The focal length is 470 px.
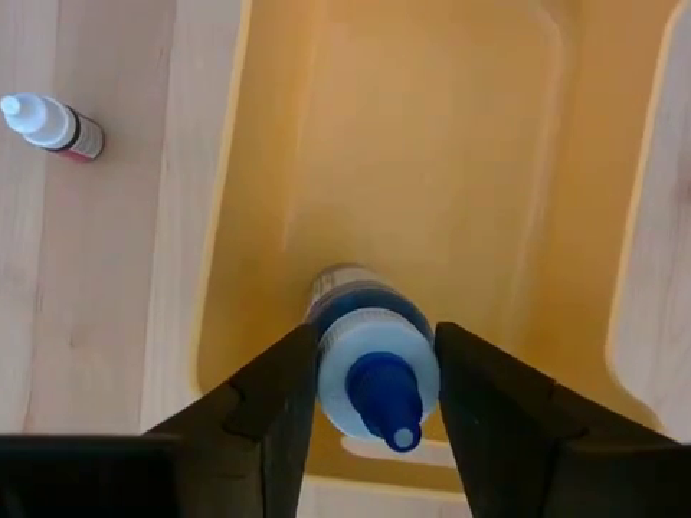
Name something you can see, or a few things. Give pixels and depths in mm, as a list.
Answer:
- shoulder (336, 359): 98 mm
- food coloring bottle (373, 366): 94 mm

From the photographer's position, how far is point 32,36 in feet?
0.626

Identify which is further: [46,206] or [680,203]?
[680,203]

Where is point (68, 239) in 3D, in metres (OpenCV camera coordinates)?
(-0.118, -0.008, 0.195)

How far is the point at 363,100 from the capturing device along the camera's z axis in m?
0.203

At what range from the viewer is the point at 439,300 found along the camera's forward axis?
208 millimetres

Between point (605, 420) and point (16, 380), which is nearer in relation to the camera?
point (605, 420)

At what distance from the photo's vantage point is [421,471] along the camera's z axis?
0.138 meters

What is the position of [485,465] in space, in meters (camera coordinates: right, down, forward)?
(0.024, 0.035, 0.078)

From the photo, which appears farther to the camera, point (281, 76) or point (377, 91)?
point (377, 91)

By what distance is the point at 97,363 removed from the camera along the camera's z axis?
0.198m

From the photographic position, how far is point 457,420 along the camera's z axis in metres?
0.090

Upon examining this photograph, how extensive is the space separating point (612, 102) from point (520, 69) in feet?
0.145

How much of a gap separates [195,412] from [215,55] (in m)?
0.177

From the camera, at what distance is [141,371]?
0.200m

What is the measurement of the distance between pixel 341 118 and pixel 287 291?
0.078m

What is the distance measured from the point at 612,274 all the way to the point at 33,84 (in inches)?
9.56

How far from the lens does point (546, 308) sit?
20.2cm
